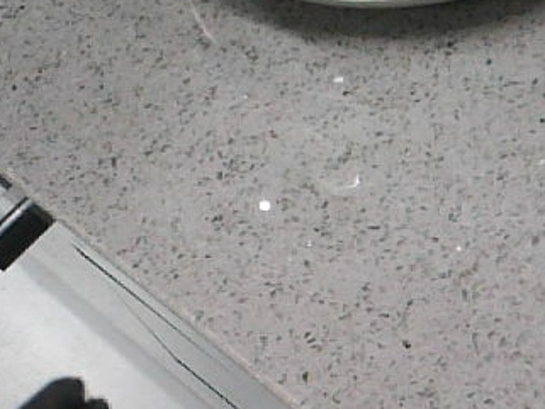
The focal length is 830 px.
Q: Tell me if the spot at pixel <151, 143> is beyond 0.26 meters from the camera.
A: Yep
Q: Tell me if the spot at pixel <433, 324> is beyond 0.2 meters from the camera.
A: Yep
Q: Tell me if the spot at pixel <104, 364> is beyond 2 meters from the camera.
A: Nope
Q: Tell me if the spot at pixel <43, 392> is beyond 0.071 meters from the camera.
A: Yep
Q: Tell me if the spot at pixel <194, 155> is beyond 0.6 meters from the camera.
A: Nope
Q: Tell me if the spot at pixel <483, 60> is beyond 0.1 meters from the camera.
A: Yep
